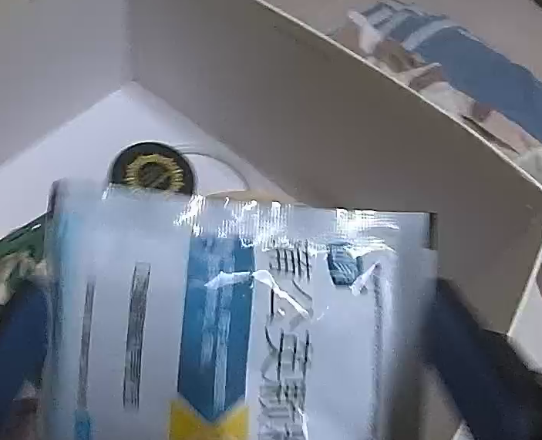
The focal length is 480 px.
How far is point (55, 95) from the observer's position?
26.8cm

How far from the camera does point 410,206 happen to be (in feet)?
0.735

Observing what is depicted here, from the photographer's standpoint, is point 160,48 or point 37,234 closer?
point 37,234

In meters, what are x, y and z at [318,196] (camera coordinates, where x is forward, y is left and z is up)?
(0.266, -0.027, 0.013)

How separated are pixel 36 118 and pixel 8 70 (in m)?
0.046

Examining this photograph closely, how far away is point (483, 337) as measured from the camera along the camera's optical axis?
0.286 ft

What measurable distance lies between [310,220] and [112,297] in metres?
0.048

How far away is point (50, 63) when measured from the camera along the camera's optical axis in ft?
0.811

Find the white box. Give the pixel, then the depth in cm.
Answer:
(310, 60), 20.7 cm

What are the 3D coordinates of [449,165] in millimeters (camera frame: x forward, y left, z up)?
(193, -76, 22)

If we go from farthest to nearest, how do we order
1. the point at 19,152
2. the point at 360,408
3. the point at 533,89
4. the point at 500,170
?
1. the point at 533,89
2. the point at 19,152
3. the point at 500,170
4. the point at 360,408

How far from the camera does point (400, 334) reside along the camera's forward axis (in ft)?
0.348

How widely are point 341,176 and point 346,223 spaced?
13.7cm

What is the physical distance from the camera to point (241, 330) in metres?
0.103

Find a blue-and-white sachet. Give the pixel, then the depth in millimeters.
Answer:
[224,338], 103 millimeters

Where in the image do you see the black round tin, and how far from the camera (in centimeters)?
(153,170), 25.7 centimeters

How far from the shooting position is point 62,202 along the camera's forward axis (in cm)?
10.3

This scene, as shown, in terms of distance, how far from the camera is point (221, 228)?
0.107m

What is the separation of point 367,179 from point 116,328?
16.1 cm

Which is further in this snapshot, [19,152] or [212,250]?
[19,152]
